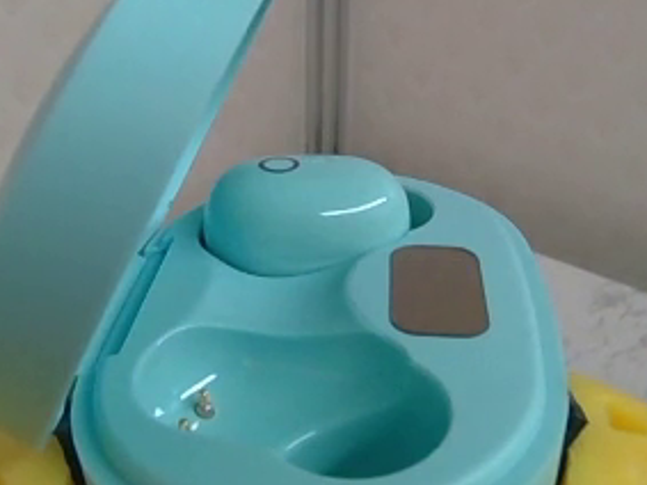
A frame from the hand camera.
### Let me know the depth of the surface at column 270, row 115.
972 mm.

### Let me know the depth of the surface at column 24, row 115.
696 mm.

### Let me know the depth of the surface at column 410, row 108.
971 mm.

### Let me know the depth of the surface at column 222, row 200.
94 mm.

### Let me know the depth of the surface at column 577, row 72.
834 mm.

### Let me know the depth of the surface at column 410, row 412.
74 mm.

